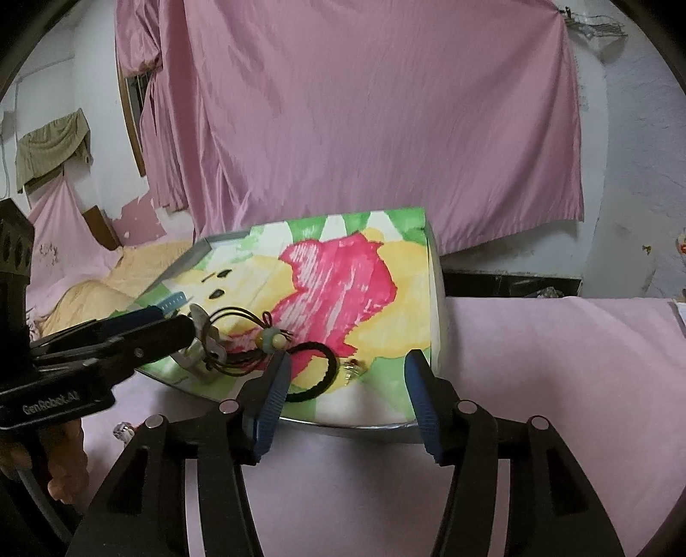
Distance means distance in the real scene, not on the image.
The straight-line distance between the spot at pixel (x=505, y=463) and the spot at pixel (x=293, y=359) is 172 millimeters.
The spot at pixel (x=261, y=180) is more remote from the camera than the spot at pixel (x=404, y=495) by 756 millimeters.
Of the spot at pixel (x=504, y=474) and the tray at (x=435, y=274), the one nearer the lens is the spot at pixel (x=504, y=474).
